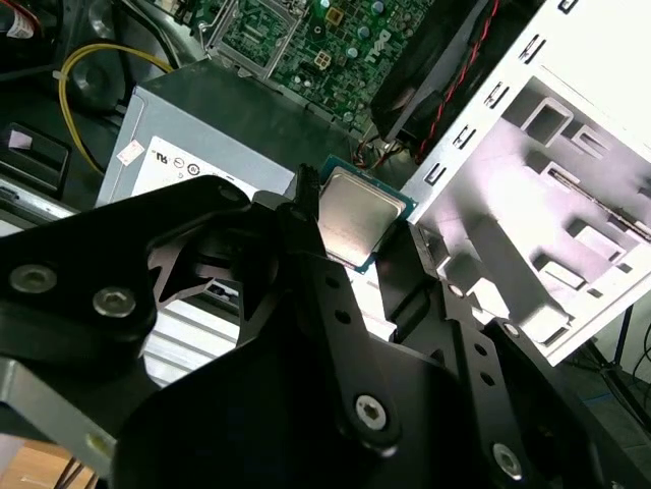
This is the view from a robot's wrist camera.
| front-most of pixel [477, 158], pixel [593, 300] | Pixel [477, 158]. |
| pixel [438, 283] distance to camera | 12.4 centimetres. |
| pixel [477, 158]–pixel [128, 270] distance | 35.1 centimetres. |
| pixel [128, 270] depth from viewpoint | 7.4 centimetres. |
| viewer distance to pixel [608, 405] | 188.2 centimetres. |
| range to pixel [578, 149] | 35.6 centimetres. |
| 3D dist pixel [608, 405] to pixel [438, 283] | 232.0 centimetres. |
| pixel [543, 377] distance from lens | 10.1 centimetres. |
